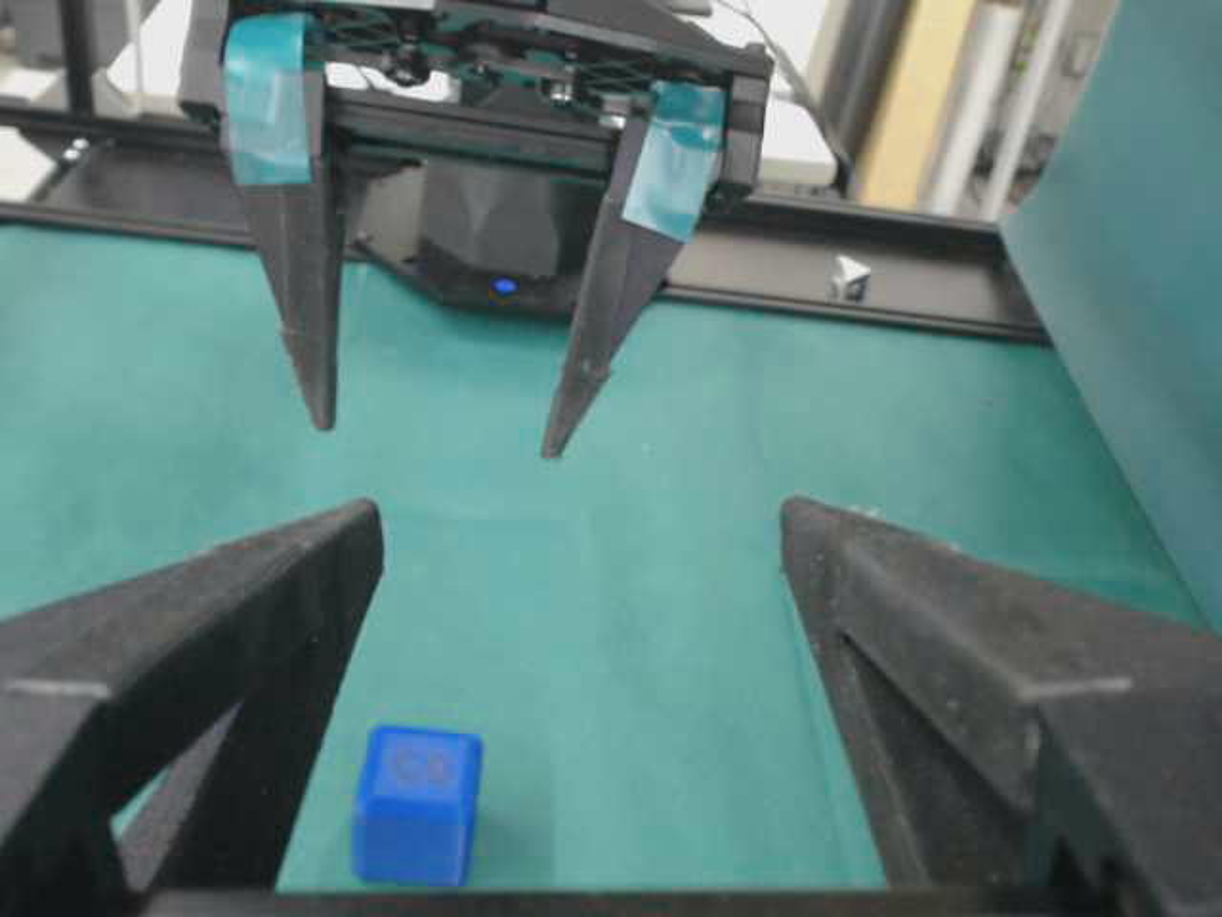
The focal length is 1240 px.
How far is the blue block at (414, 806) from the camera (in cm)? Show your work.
Real size ≈ 3.8 cm
Opposite edges: (358, 801), (473, 813)
Size in pixels = √((473 - 358)² + (813 - 801)²) = 116 px
Distance = focal length × real size / size in pixels = 1240 × 3.8 / 116 = 40.6 cm
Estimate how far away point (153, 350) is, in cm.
64.2
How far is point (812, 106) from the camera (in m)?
1.09
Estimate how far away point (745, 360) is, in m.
0.73
